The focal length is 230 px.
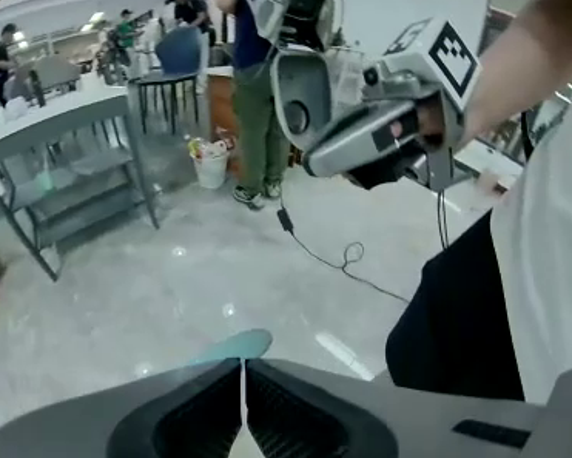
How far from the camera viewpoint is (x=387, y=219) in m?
1.700

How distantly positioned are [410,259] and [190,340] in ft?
4.329

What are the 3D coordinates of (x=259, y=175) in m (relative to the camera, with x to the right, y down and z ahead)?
(-0.159, -0.341, 1.460)

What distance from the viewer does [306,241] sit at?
4.510 feet

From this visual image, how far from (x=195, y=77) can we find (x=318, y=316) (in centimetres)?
200.1

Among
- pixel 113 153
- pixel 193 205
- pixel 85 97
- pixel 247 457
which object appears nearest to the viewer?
pixel 247 457

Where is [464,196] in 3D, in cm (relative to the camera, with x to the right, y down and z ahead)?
(193.7, -37.4, 230.5)

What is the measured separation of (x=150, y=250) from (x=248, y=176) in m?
0.742

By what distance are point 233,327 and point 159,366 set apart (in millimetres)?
333

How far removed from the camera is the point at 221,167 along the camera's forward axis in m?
1.613

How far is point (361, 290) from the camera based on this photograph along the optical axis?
115.5 centimetres

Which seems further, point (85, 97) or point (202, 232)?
point (202, 232)

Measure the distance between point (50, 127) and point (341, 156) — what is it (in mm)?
1092

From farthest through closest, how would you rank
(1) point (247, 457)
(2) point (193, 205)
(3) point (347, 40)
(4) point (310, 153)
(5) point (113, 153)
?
(3) point (347, 40) → (2) point (193, 205) → (5) point (113, 153) → (1) point (247, 457) → (4) point (310, 153)

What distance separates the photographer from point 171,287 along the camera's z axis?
984 mm

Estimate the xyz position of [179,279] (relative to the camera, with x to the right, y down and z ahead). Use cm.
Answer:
(-50.4, 24.1, 102.4)

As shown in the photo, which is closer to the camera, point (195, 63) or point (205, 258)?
point (205, 258)

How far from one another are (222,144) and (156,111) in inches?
47.35

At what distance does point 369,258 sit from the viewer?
1.350 metres

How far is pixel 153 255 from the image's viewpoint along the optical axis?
1108 millimetres

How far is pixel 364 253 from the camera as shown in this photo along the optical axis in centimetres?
137.4

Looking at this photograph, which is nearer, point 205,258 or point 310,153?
point 310,153

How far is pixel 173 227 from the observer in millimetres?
1294
